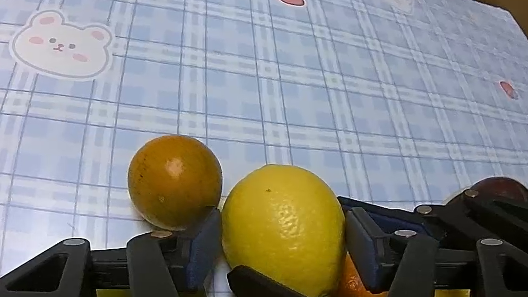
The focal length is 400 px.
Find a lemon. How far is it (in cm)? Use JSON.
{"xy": [282, 214], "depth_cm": 14.2}
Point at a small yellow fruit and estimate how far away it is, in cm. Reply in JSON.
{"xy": [172, 176], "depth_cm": 15.2}
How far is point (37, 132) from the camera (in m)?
0.173
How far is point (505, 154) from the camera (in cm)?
31.3
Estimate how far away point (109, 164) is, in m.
0.181
